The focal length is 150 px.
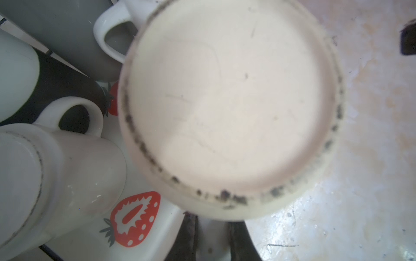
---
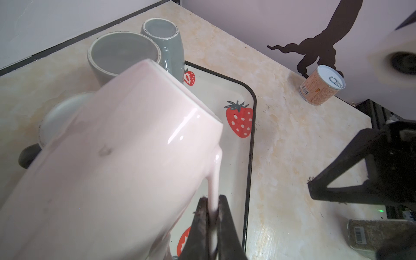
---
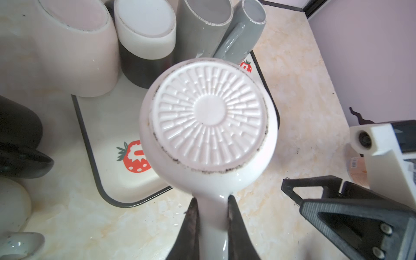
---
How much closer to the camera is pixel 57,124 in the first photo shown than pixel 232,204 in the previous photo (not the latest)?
4.2 inches.
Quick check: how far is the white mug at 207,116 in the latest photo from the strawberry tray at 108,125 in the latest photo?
7.9 inches.
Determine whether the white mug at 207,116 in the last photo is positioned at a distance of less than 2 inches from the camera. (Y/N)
N.
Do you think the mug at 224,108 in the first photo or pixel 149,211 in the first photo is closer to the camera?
The mug at 224,108 in the first photo.
